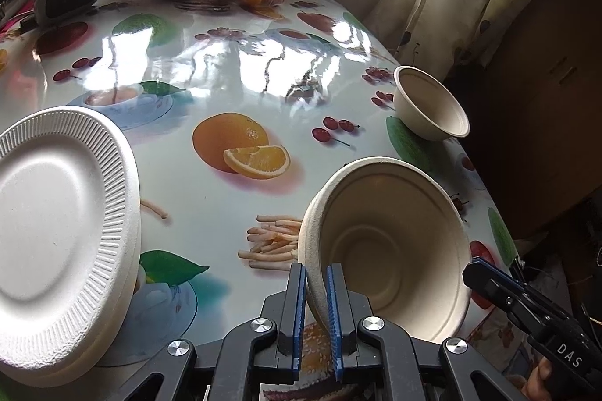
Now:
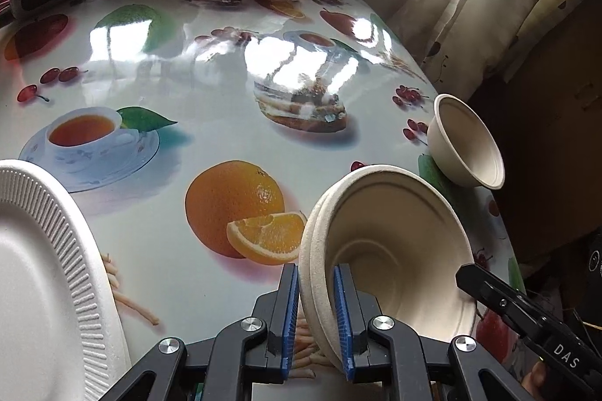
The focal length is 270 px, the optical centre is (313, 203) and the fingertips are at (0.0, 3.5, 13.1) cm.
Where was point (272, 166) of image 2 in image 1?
[258, 118]
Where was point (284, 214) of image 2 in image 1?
[268, 146]
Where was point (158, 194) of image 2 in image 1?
[172, 133]
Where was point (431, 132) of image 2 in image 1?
[396, 98]
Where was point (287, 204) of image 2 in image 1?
[270, 141]
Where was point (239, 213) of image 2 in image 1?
[233, 145]
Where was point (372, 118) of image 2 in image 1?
[344, 90]
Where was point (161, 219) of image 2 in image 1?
[174, 148]
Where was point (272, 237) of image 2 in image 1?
[259, 161]
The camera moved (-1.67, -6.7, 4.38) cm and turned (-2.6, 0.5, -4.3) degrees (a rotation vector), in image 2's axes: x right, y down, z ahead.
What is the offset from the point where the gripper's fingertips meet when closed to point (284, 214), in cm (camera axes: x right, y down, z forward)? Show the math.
Same point in image 1: (268, 146)
Lens distortion: small
With the camera's turn undone = (268, 146) rotated by (2.6, -0.5, 4.3) degrees = (270, 130)
Parallax in y = 130 - 214 = -84 px
Pixels from centre = 130 - 203 = -73 px
Depth = (focal length * move down - pixels from centre * move ahead) / parallax = (270 * (-6.7) - (-73) * 4.38) / (-84) = (-1809 - (-319.74)) / (-84) = -1489.26 / (-84) = 17.7 cm
Right of the camera = (x - centre x) * depth / focal length = (284 - 313) * 17.7 / 270 = -1.9 cm
Down from the camera = (y - centre y) * depth / focal length = (214 - 203) * 17.7 / 270 = 0.7 cm
From the fingertips = (right, down, depth) - fingertips = (-1.9, 0.7, 17.7) - (0.0, 3.5, 13.1) = (-1.9, -2.8, 4.6) cm
Between the fingers? no
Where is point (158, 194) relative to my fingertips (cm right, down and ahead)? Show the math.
Same point in image 1: (172, 133)
Lens distortion: too large to triangulate
Estimated depth ≈ 14.0 cm
Right of the camera ≈ -9.1 cm
Down from the camera ≈ -0.5 cm
From the fingertips = (right, down, depth) - fingertips = (-9.1, -0.5, 14.0) - (0.0, 3.5, 13.1) = (-9.1, -4.0, 0.9) cm
Between the fingers? no
